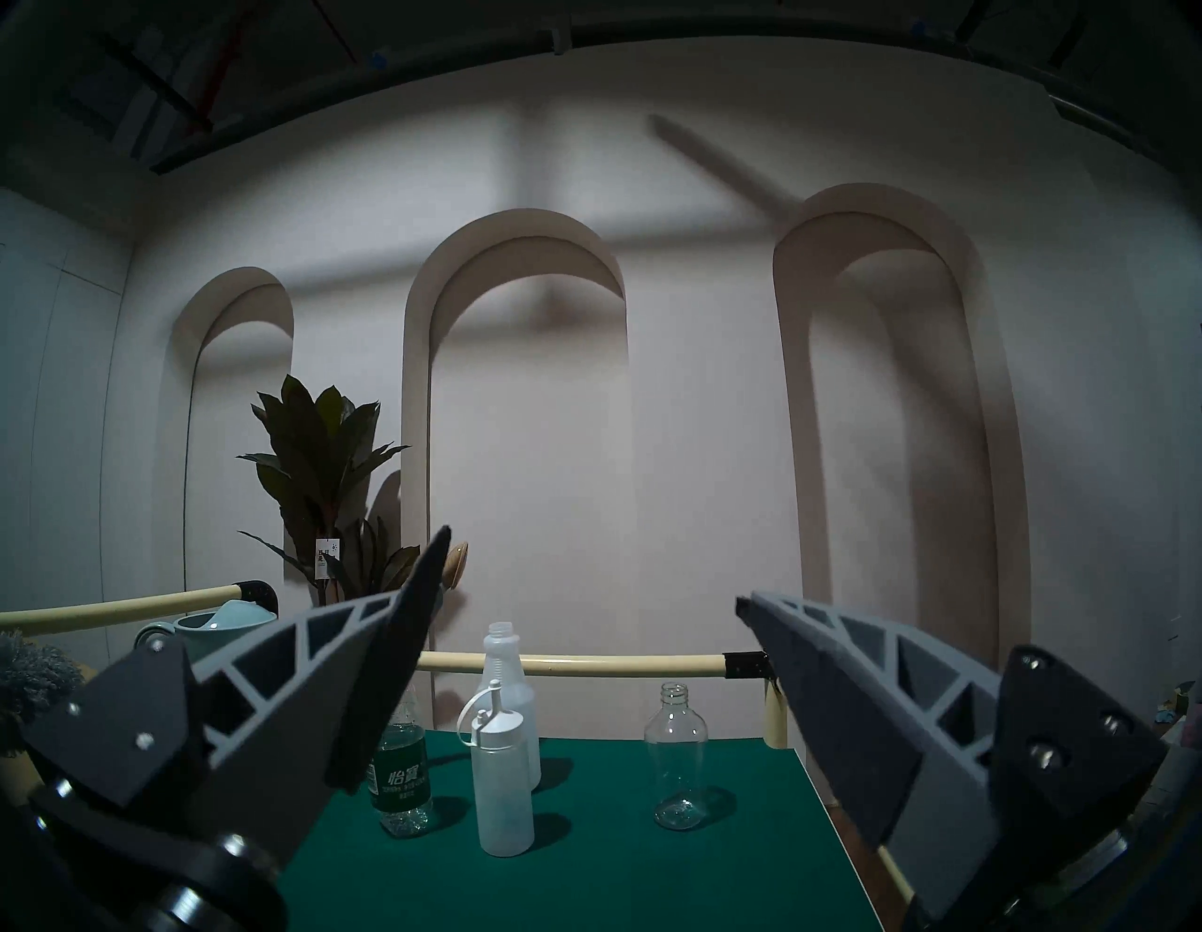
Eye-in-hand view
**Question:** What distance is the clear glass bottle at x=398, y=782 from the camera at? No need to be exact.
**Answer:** roughly 393 mm

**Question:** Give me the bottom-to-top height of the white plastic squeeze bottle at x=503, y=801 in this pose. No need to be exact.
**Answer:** roughly 138 mm

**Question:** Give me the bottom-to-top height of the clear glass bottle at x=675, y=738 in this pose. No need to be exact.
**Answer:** roughly 124 mm

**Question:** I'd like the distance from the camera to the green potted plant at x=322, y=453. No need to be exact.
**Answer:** roughly 1328 mm

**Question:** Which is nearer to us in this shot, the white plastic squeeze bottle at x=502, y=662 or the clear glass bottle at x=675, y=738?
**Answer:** the clear glass bottle

